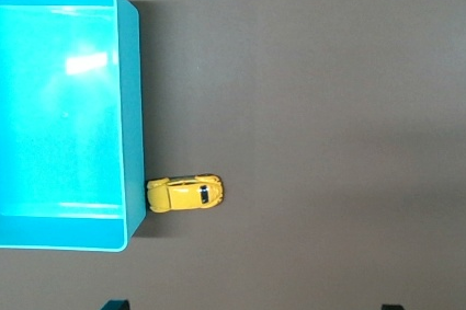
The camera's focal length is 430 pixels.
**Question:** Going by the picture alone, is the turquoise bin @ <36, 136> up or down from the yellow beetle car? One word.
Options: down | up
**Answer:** up

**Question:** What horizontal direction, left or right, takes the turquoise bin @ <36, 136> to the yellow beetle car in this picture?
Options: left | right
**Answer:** right

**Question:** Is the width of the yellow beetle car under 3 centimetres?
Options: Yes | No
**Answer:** No

